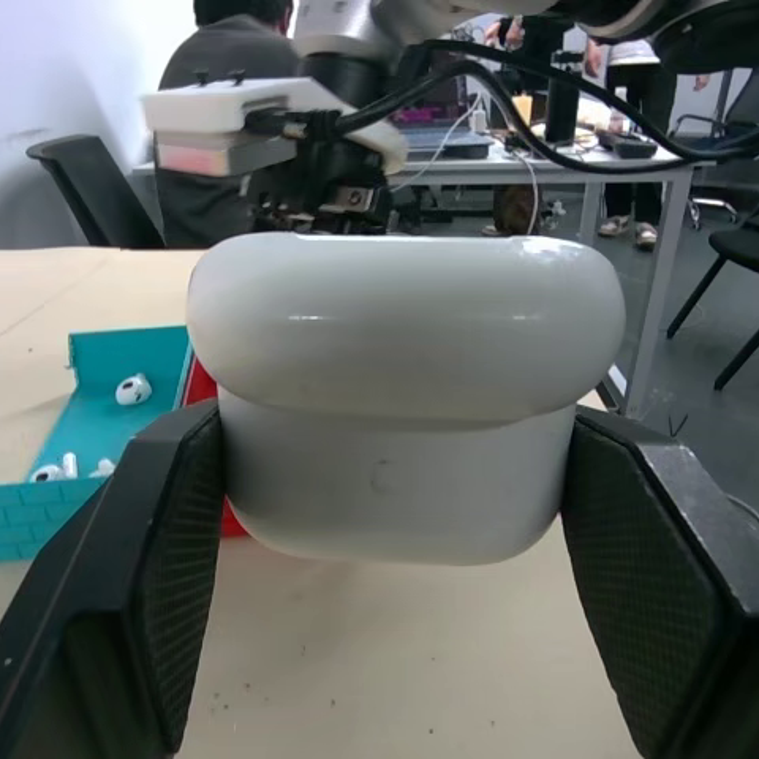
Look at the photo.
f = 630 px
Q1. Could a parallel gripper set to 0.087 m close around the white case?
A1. Yes

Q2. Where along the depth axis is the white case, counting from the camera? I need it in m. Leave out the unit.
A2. 0.076

